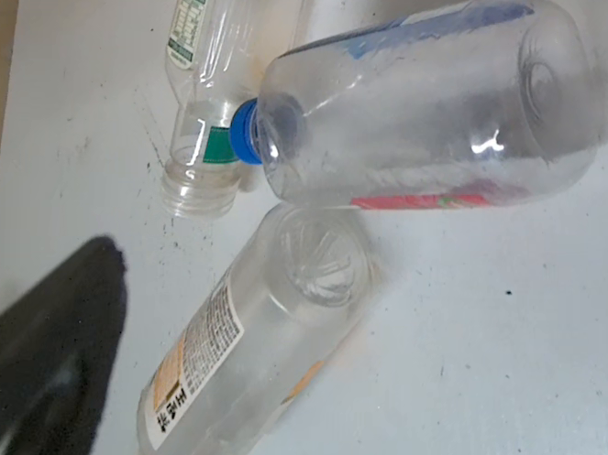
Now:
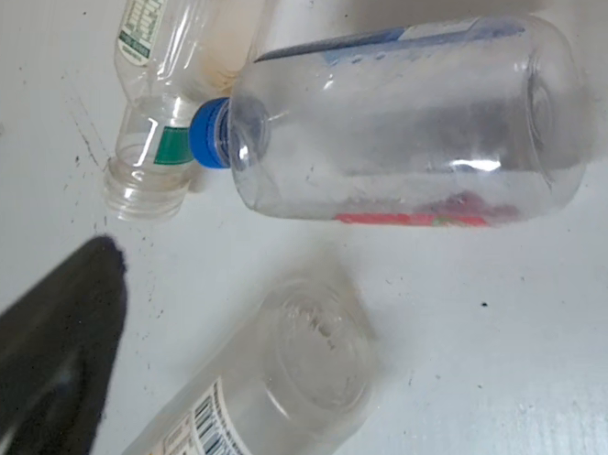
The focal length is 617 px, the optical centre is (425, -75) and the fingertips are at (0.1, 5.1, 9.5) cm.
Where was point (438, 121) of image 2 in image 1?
[441, 105]
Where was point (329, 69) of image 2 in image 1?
[342, 60]
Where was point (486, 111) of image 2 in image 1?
[485, 92]
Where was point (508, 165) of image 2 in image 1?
[509, 146]
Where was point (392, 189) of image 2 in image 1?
[402, 174]
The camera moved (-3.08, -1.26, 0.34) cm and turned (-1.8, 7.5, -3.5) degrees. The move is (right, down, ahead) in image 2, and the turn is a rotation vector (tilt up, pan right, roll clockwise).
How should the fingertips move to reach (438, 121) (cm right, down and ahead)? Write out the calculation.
Match in image 1: (441, 105)
Lens distortion: small
With the camera's turn undone = (441, 105) rotated by (1.8, -7.5, 3.5) degrees = (350, 83)
Shift in x = 350 − 438 = -88 px
Pixels from centre = 350 − 425 = -75 px
Depth = (focal length × move right − pixels from centre × move ahead) ÷ shift = (617 × (-3.08) − (-75) × 0.34) ÷ (-88) = (-1900.36 − (-25.5)) ÷ (-88) = -1874.86 ÷ (-88) = 21.3 cm
Right of the camera ≈ 0.4 cm
Down from the camera ≈ 6.3 cm
Offset = (right, down, depth) − fingertips = (0.4, 6.3, 21.3) − (0.1, 5.1, 9.5) = (0.3, 1.2, 11.8) cm
If I closed now, would that point be between the fingertips? no
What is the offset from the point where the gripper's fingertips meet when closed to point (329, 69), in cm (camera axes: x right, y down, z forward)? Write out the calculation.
Match in image 1: (342, 60)
Lens distortion: small
With the camera's turn undone = (342, 60) rotated by (1.8, -7.5, 3.5) degrees = (251, 35)
Shift in x = 251 − 329 = -78 px
Pixels from centre = 251 − 425 = -174 px
Depth = (focal length × move right − pixels from centre × move ahead) ÷ shift = (617 × (-3.08) − (-174) × 0.34) ÷ (-78) = (-1900.36 − (-59.16)) ÷ (-78) = -1841.2 ÷ (-78) = 23.6 cm
Right of the camera ≈ -3.7 cm
Down from the camera ≈ 5.2 cm
Offset = (right, down, depth) − fingertips = (-3.7, 5.2, 23.6) − (0.1, 5.1, 9.5) = (-3.8, 0.1, 14.1) cm
If I closed now, would that point be between the fingertips? no
